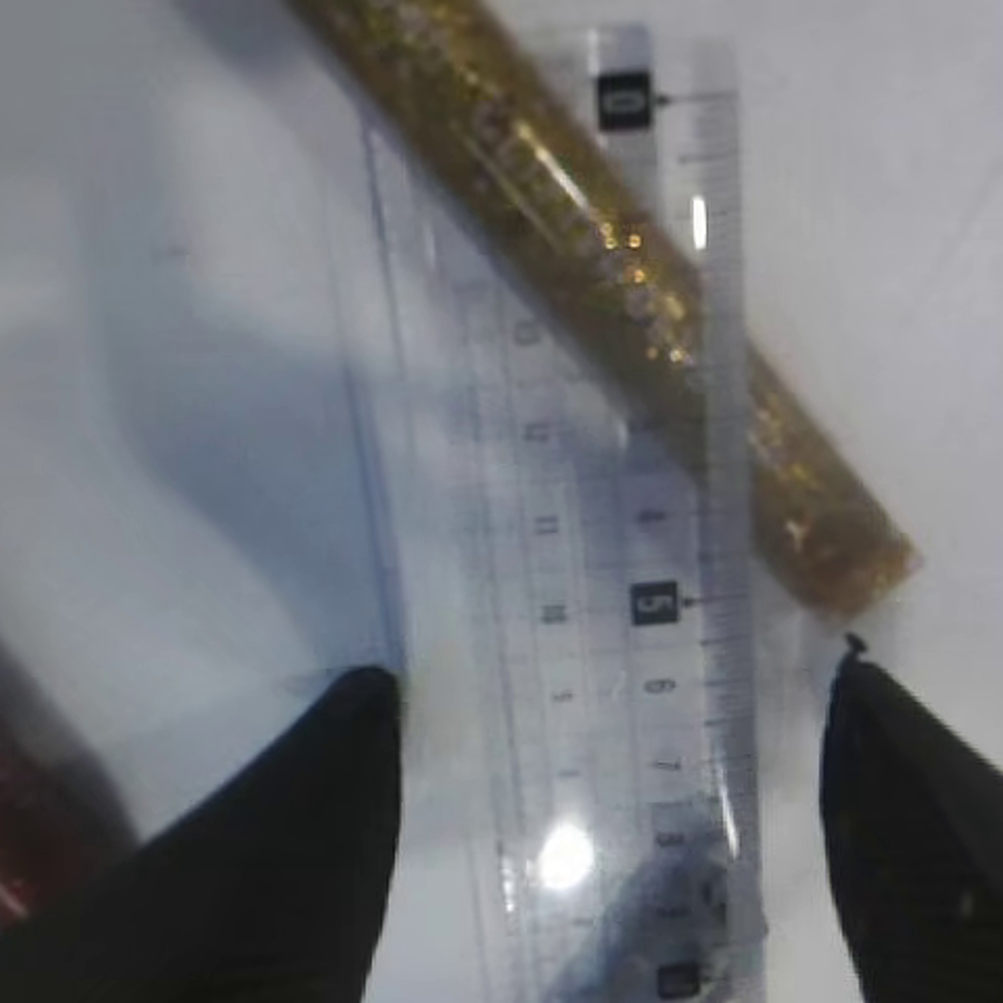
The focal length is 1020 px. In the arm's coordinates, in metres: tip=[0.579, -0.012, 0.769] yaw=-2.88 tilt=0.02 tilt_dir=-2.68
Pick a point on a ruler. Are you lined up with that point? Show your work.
Ruler: at (604, 621)
Spot straight below the gripper: (613, 724)
Error right in the image ≈ -0.001 m
Error up in the image ≈ 0.014 m
Image right, in the arm's axes = (cos(yaw), sin(yaw)) = (cos(-2.88), sin(-2.88)) = (-0.966, -0.259)
Image up, in the arm's axes = (-sin(yaw), cos(yaw)) = (0.259, -0.966)
Move = error right × image right + error up × image up = -0.001 × (-0.966, -0.259) + 0.014 × (0.259, -0.966) = (0.005, -0.013) m
Goal = tip + move = (0.579, -0.012) + (0.005, -0.013) = (0.584, -0.025) m
Distance to move = √(0.005² + (-0.013)²) = 0.014 m
Lined up (within 0.02 m)? 0.014 < 0.02, so yes
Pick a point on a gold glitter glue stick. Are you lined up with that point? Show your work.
Gold glitter glue stick: at (464, 99)
Spot straight below the gripper: (613, 724)
Error right in the image ≈ -0.014 m
Error up in the image ≈ 0.070 m
Image right, in the arm's axes = (cos(yaw), sin(yaw)) = (cos(-2.88), sin(-2.88)) = (-0.966, -0.259)
Image up, in the arm's axes = (-sin(yaw), cos(yaw)) = (0.259, -0.966)
Move = error right × image right + error up × image up = -0.014 × (-0.966, -0.259) + 0.070 × (0.259, -0.966) = (0.032, -0.064) m
Goal = tip + move = (0.579, -0.012) + (0.032, -0.064) = (0.611, -0.076) m
Distance to move = √(0.032² + (-0.064)²) = 0.072 m
Lined up (within 0.02 m)? 0.072 ≥ 0.02, so no
